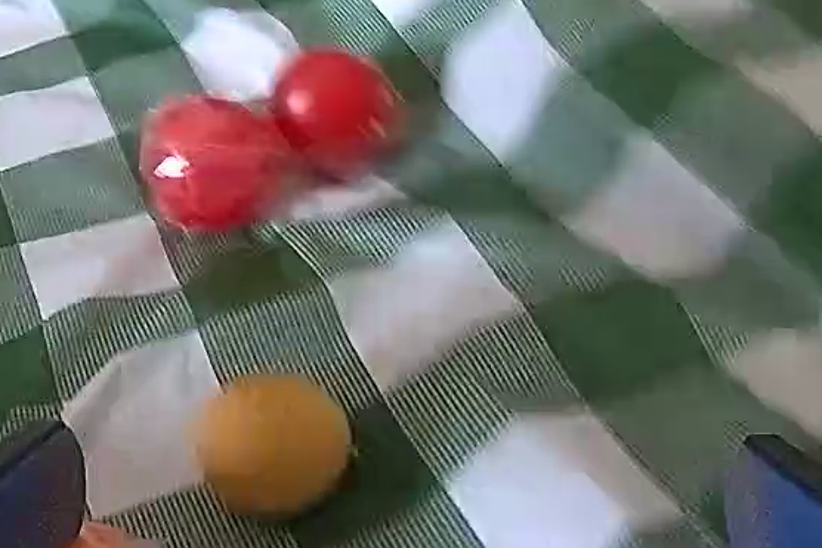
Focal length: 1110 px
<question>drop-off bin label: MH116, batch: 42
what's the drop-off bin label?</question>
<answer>it's MH116</answer>
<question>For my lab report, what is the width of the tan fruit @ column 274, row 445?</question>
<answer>2.6 cm.</answer>
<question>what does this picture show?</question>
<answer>it shows a gripper's view of a few red and yellowish-orange round objects on a green and white checked cloth.</answer>
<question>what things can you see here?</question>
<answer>two red round objects, a yellowish-orange round object, a green and white checked cloth, and parts of a blue gripper.</answer>
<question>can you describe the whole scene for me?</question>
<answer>two shiny red round things sit close together on a green and white checked cloth, with a yellowish-orange round one apart from them. the tips of a dark blue gripper show at the lower left and right edges, and the picture is a bit blurry.</answer>
